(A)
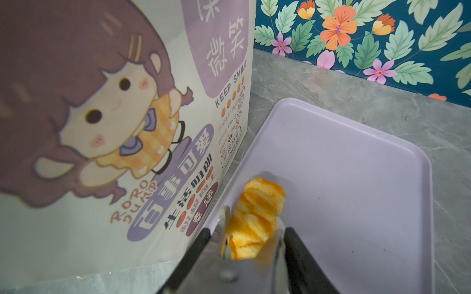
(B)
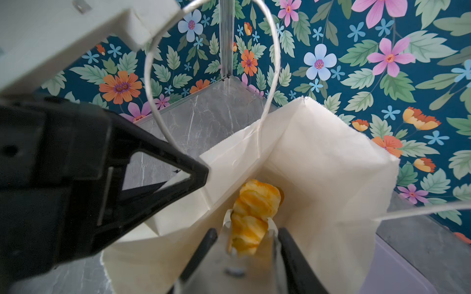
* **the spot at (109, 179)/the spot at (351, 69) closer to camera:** the spot at (109, 179)
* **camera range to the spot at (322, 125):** 7.1 inches
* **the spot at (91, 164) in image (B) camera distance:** 2.6 inches
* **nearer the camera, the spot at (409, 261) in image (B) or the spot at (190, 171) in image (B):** the spot at (190, 171) in image (B)
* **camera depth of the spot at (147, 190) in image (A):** 4.1 inches
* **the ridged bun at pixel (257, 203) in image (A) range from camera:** 7.6 inches
